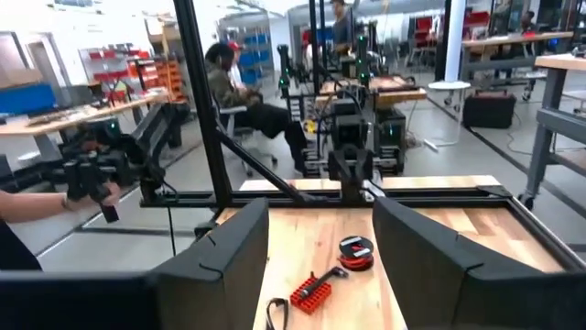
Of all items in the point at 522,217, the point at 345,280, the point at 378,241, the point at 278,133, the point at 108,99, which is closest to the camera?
the point at 378,241

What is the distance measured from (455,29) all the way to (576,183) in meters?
1.741

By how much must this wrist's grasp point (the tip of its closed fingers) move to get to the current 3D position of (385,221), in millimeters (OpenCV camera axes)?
(19, 0, -16)

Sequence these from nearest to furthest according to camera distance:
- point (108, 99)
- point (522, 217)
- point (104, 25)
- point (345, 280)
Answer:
point (345, 280)
point (522, 217)
point (108, 99)
point (104, 25)

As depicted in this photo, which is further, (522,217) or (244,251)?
(522,217)

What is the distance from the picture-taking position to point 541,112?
1739 mm

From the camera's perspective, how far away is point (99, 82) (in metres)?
3.639

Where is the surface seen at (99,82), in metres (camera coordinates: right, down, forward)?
(-2.356, -0.971, 3.592)

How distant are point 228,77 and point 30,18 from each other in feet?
9.627

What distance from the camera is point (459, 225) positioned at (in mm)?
671

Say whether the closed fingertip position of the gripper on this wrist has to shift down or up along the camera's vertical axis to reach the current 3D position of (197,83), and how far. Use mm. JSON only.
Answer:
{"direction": "up", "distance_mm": 214}

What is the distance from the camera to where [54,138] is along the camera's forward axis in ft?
9.756

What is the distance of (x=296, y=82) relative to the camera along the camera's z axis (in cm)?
271.3

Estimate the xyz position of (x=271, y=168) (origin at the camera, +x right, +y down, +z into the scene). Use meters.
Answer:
(-0.216, 0.060, 3.138)

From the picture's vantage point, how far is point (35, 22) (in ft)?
11.792

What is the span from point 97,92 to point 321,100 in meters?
2.907

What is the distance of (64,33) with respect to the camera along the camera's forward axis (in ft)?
12.636

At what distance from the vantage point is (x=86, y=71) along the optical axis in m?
4.011

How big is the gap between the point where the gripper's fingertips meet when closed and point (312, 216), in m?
0.675

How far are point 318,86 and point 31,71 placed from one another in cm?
303.0

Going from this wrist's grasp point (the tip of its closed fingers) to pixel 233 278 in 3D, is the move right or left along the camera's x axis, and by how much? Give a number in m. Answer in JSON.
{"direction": "left", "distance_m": 0.023}

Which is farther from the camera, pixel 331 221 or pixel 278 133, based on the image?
pixel 278 133

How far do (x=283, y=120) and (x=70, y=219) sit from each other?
81.02 inches

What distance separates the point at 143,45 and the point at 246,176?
10.759ft

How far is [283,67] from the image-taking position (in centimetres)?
244.3

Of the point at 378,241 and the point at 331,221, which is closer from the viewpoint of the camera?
the point at 378,241

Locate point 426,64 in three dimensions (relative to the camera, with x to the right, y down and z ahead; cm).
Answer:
(210.1, -152.9, 460.8)
